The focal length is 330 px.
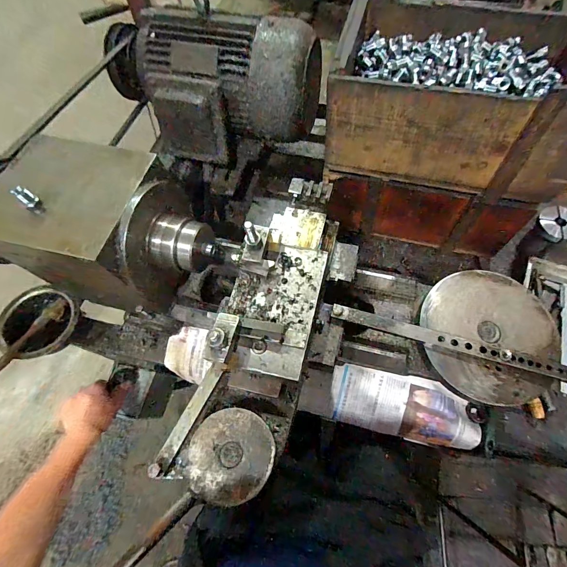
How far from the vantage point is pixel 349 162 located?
510mm

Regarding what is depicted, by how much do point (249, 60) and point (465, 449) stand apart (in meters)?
0.713

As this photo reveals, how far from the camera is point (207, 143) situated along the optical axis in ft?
1.902

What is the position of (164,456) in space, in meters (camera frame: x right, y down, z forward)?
(-0.133, 0.198, 0.384)

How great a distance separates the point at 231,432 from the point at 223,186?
480 mm

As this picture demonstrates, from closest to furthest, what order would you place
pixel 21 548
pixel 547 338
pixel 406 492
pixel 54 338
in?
pixel 21 548 < pixel 547 338 < pixel 406 492 < pixel 54 338

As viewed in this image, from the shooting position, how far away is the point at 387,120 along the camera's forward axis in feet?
1.438

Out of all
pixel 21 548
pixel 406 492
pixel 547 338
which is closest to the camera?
pixel 21 548

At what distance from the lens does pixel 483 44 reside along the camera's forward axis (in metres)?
0.461

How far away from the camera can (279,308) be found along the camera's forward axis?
16.54 inches

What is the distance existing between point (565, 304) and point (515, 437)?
0.836 feet

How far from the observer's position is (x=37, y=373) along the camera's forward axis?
4.560 feet

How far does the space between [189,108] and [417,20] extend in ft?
1.293

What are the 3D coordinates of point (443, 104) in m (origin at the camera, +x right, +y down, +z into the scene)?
(0.206, -0.227, 0.401)

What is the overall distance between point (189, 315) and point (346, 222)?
339mm

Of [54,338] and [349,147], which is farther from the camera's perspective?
[54,338]

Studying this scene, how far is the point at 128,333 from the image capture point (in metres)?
0.652

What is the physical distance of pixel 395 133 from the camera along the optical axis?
17.65 inches

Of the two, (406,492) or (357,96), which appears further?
(406,492)

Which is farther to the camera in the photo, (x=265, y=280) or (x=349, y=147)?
(x=349, y=147)

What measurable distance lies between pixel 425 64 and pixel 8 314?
2.617 feet

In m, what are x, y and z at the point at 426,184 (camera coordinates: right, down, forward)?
(0.240, -0.164, 0.526)

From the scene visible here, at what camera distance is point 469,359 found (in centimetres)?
41.9
